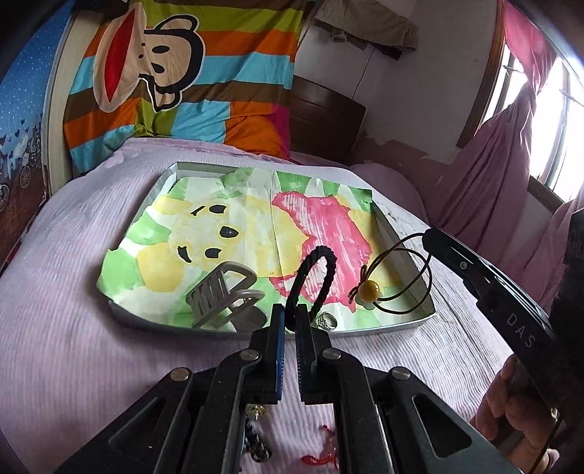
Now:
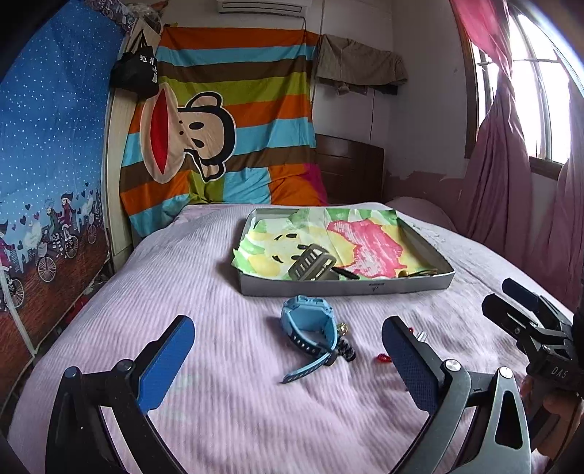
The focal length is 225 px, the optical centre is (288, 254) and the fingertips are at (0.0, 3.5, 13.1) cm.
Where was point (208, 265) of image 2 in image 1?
[76, 274]
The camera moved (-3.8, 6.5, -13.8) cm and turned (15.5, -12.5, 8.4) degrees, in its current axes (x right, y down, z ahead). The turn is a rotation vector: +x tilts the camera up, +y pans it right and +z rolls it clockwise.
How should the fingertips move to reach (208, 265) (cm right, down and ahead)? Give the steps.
In image 1: (76, 274)
Lens distortion: too large to triangulate
Depth: about 28.9 cm
Right of the camera: about -10.8 cm
Down from the camera: about 1.5 cm
Offset = (right, down, depth) - fingertips = (-10.8, 1.5, 28.9) - (0.0, 3.5, 13.1) = (-10.8, -2.0, 15.8) cm
Is that point where the fingertips would close? no
